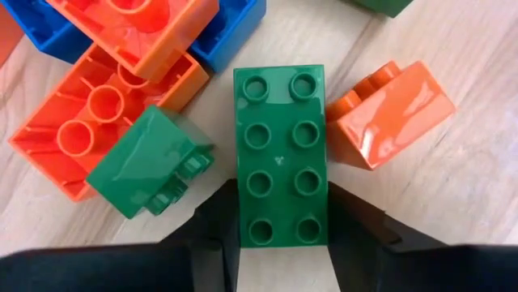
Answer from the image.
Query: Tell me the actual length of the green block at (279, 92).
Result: About 0.061 metres.
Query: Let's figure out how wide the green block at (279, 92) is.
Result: About 0.030 metres.
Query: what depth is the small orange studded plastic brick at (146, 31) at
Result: About 0.081 metres.
